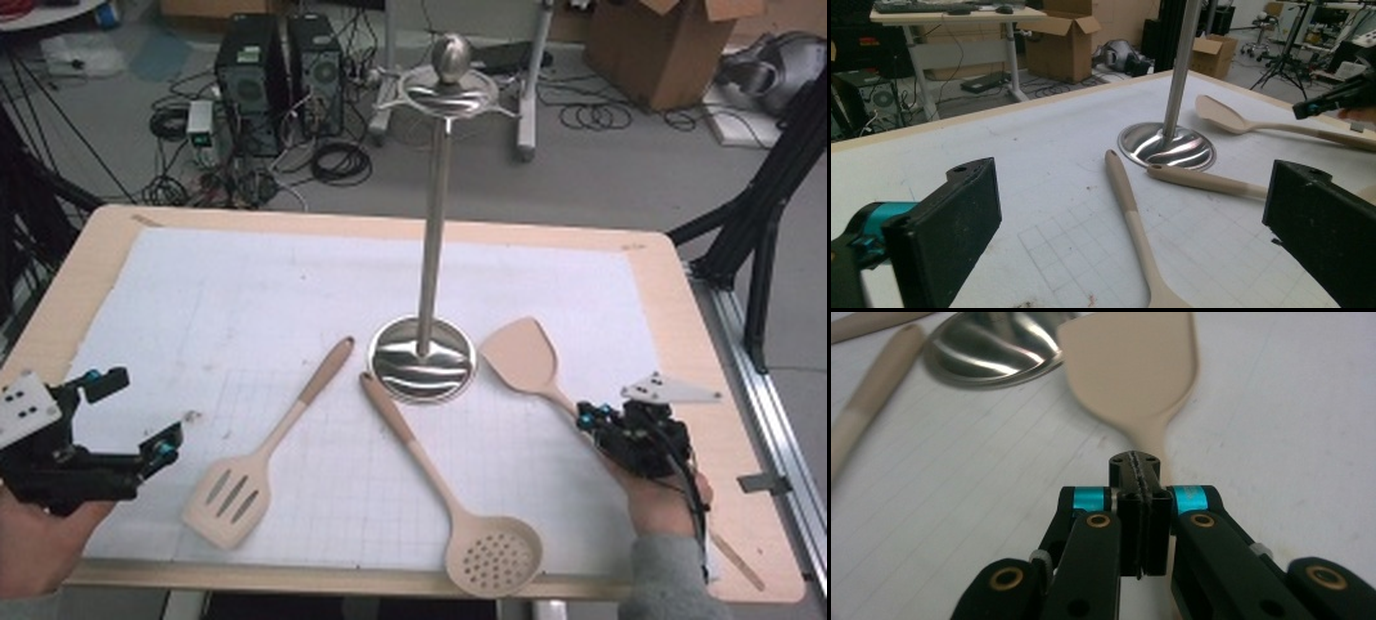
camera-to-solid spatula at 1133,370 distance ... 192 mm
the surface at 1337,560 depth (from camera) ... 132 mm
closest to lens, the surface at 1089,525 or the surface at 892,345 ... the surface at 1089,525
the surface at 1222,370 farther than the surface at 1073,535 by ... 150 mm
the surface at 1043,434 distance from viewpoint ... 188 mm
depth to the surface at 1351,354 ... 214 mm
